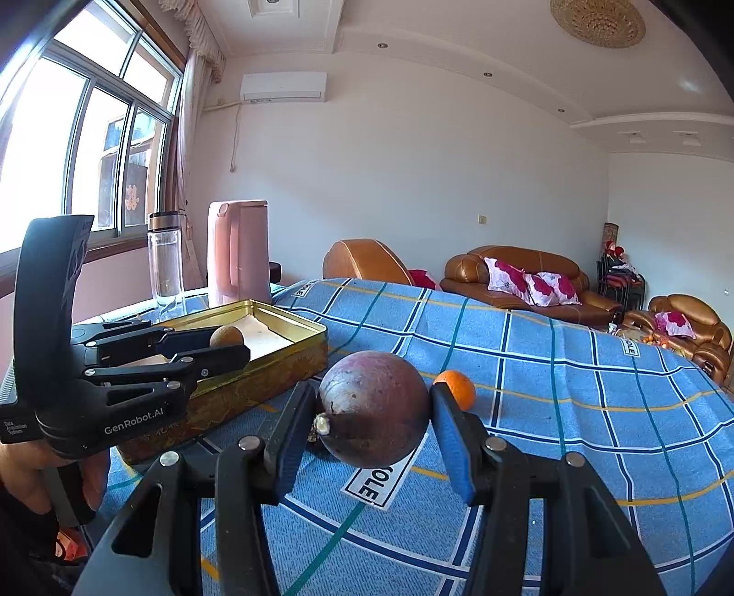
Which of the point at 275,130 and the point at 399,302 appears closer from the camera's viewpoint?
the point at 399,302

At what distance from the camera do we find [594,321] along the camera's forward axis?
7.186 feet

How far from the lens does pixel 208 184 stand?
82.02 inches

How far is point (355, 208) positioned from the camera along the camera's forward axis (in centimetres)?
245.7

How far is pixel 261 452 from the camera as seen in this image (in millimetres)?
72

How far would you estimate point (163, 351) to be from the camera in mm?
151

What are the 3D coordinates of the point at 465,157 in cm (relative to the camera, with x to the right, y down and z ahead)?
(98.5, -163.4, 246.2)

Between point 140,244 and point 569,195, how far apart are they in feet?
14.803

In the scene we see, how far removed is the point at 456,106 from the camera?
88.50 inches

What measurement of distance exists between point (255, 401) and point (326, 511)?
14.7 cm

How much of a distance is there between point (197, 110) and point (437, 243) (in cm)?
264.1

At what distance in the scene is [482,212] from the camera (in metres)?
2.685

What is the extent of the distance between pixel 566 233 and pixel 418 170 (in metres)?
2.198

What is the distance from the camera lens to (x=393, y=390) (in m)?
0.100

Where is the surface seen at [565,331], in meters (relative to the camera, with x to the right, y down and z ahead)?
(0.303, 0.025, 0.361)

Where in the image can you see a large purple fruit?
[373,413]

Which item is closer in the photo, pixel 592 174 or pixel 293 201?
pixel 293 201

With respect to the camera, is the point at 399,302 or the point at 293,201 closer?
the point at 399,302
